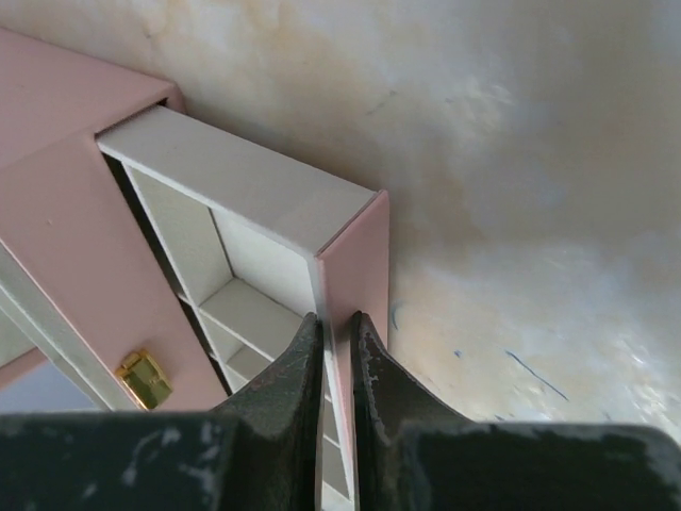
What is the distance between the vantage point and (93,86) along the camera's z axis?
0.574 ft

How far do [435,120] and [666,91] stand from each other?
0.05 m

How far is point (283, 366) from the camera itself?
3.85 inches

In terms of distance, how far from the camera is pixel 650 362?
0.12 m

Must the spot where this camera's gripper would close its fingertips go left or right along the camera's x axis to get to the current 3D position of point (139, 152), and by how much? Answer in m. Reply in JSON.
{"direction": "left", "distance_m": 0.063}

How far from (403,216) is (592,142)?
0.197 feet

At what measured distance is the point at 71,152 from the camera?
150 millimetres

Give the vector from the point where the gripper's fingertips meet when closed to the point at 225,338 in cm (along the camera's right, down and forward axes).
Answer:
(-5.5, 1.7, 6.9)

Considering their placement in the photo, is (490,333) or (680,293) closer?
(680,293)

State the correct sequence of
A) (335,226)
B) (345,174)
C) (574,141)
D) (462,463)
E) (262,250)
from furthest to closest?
1. (262,250)
2. (345,174)
3. (335,226)
4. (574,141)
5. (462,463)

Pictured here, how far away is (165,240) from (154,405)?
8.9 centimetres

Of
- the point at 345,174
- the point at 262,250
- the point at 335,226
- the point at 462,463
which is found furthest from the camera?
the point at 262,250

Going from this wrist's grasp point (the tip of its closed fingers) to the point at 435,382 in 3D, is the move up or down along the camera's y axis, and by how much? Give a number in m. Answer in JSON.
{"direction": "down", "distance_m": 0.032}

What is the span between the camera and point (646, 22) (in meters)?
0.07

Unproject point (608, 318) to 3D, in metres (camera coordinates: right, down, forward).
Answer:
(0.070, 0.016, 0.117)

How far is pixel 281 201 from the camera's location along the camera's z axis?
0.414 ft

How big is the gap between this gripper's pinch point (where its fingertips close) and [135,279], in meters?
0.09

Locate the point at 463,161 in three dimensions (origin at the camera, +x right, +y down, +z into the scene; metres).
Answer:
(0.031, -0.024, 0.115)

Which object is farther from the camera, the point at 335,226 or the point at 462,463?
the point at 335,226

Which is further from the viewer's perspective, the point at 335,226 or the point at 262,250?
the point at 262,250

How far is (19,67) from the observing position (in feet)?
0.63

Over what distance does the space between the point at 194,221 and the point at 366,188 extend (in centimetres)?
8.7

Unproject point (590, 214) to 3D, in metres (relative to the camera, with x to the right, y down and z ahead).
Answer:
(0.057, -0.009, 0.102)

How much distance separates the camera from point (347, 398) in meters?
0.08

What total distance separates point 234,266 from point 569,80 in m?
0.16

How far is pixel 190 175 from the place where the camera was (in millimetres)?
136

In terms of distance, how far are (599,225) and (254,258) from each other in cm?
13.2
